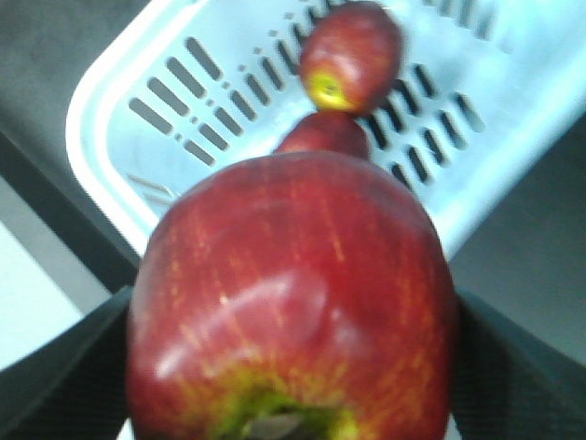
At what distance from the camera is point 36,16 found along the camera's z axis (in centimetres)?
49.2

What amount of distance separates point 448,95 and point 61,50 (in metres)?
0.382

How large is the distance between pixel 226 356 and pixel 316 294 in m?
0.019

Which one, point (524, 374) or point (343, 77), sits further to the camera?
point (343, 77)

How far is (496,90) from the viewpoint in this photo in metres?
0.340

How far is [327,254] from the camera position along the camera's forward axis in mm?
87

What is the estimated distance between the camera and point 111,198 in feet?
0.781

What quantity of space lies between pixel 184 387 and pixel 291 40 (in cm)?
28.0

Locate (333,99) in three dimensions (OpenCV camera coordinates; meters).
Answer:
(0.027, -0.080, 0.305)

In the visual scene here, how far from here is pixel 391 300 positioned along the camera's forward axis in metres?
0.087

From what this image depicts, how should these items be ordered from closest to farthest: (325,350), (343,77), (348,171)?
(325,350) < (348,171) < (343,77)

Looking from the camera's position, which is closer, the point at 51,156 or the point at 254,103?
the point at 254,103

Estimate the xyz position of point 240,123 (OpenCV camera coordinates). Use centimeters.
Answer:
(-3.9, -7.2, 34.2)

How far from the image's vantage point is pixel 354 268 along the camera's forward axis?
0.086 metres

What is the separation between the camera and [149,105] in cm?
26.6

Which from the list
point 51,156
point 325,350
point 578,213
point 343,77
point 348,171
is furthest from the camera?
point 51,156

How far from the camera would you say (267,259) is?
8.6cm

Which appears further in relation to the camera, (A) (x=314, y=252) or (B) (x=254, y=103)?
(B) (x=254, y=103)

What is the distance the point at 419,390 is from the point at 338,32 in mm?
249

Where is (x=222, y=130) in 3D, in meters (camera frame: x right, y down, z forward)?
(-0.051, -0.064, 0.333)

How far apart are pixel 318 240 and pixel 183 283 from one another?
27 millimetres

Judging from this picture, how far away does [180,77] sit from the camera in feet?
0.909

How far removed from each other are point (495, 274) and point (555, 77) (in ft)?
0.525
